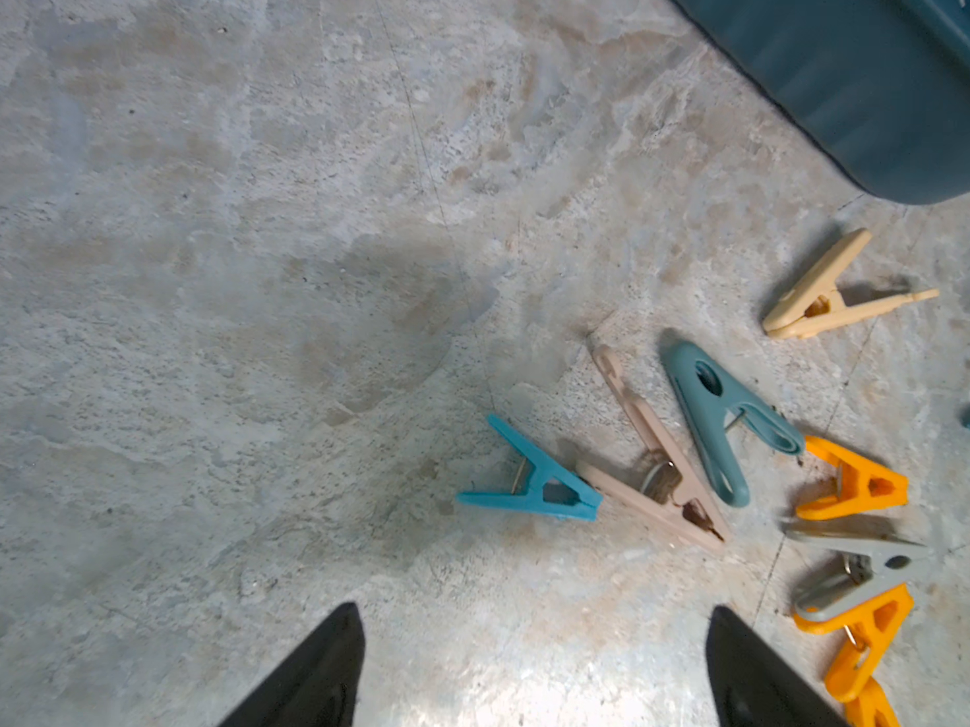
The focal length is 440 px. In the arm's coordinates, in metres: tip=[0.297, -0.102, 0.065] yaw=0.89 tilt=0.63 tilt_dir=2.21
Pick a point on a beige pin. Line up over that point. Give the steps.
Beige pin: at (661, 472)
Spot straight below the gripper: (504, 546)
Offset right in the picture ≈ 0.057 m
Offset up in the picture ≈ 0.023 m
Picture right, in the arm's axes = (cos(yaw), sin(yaw)) = (cos(0.89), sin(0.89)) = (0.629, 0.777)
Picture up, in the arm's axes = (-sin(yaw), cos(yaw)) = (-0.777, 0.629)
Move = offset right × picture right + offset up × picture up = 0.057 × (0.629, 0.777) + 0.023 × (-0.777, 0.629) = (0.018, 0.059) m
Target = tip + move = (0.297, -0.102) + (0.018, 0.059) = (0.315, -0.043) m
Distance to move = √(0.018² + 0.059²) = 0.062 m
Lined up already (within 0.02 m)? 0.062 ≥ 0.02, so no
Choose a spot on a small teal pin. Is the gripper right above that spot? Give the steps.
Small teal pin: at (535, 486)
Spot straight below the gripper: (504, 546)
Offset right in the picture ≈ 0.009 m
Offset up in the picture ≈ 0.020 m
Picture right, in the arm's axes = (cos(yaw), sin(yaw)) = (cos(0.89), sin(0.89)) = (0.629, 0.777)
Picture up, in the arm's axes = (-sin(yaw), cos(yaw)) = (-0.777, 0.629)
Move = offset right × picture right + offset up × picture up = 0.009 × (0.629, 0.777) + 0.020 × (-0.777, 0.629) = (-0.010, 0.020) m
Target = tip + move = (0.297, -0.102) + (-0.010, 0.020) = (0.287, -0.082) m
Distance to move = √((-0.010)² + 0.020²) = 0.022 m
Lined up (within 0.02 m)? 0.022 ≥ 0.02, so no
